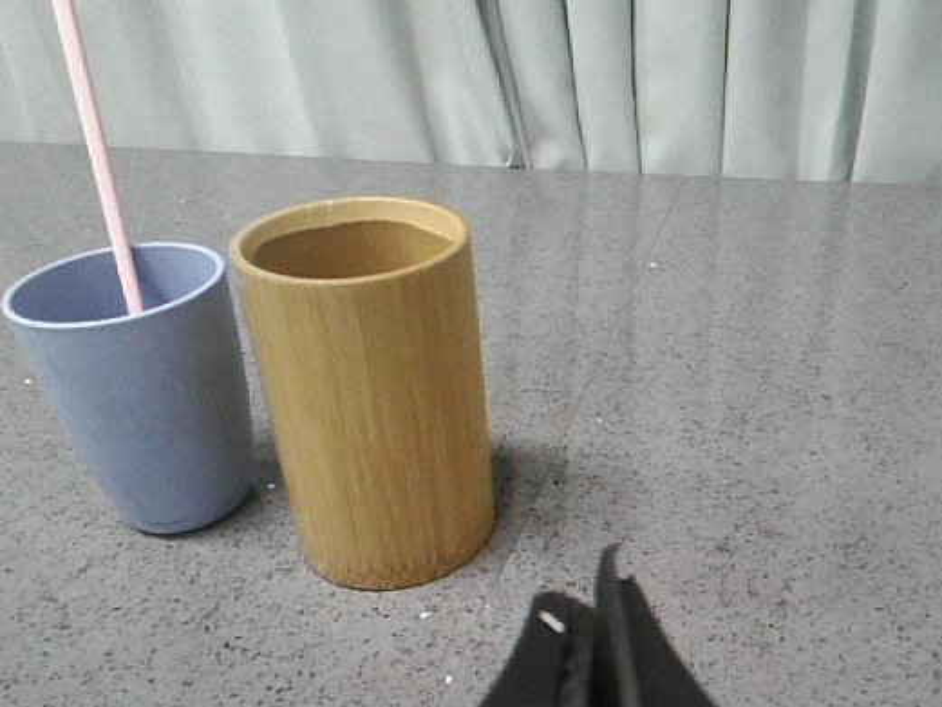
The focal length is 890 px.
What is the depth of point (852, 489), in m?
0.39
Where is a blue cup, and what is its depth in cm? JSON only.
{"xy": [147, 389], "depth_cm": 33.2}
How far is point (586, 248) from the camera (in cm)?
64.4
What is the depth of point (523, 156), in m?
0.81
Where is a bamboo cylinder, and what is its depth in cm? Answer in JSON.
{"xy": [358, 302], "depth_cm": 28.3}
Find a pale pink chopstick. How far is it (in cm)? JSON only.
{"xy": [65, 35], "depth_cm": 36.0}
